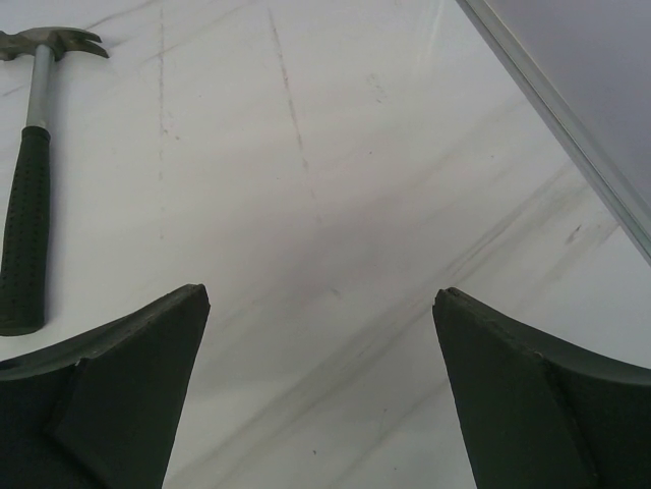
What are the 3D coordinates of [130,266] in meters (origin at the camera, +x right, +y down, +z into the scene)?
(-0.110, 0.011, 0.221)

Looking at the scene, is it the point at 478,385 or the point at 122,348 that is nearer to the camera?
the point at 122,348

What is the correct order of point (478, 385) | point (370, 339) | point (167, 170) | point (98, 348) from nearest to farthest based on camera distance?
point (98, 348)
point (478, 385)
point (370, 339)
point (167, 170)

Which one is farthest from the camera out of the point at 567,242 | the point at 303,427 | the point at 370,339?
the point at 567,242

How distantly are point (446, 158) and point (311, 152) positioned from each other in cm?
8.9

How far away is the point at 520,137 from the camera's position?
10.89 inches

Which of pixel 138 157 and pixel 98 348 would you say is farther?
pixel 138 157

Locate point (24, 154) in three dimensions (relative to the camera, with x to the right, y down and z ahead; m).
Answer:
(-0.186, -0.057, 0.242)

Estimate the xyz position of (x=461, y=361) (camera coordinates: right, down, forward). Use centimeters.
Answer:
(4.1, 3.5, 12.3)

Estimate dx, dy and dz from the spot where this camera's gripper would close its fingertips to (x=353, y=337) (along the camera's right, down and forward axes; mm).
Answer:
(18, 28, 55)

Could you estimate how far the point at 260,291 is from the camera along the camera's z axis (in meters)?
0.216

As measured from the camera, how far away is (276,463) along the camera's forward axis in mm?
175

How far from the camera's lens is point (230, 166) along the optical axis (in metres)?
0.258

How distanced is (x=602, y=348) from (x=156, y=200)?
26.3 centimetres

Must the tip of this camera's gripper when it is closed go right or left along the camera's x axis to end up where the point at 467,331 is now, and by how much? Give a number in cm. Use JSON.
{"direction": "right", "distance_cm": 4.7}

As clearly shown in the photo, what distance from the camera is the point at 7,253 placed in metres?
0.209

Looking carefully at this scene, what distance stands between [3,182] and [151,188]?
9.2 centimetres

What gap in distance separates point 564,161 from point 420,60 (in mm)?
134

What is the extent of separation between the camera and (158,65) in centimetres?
30.4

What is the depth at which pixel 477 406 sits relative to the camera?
110 millimetres

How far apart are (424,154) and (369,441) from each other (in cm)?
17.9

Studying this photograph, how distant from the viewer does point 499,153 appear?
0.269 meters

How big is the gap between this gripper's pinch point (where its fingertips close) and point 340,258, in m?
0.080

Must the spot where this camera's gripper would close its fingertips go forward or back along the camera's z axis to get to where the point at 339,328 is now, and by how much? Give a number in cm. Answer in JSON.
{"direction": "forward", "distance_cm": 5.7}

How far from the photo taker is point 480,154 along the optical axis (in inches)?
10.55

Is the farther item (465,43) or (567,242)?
(465,43)
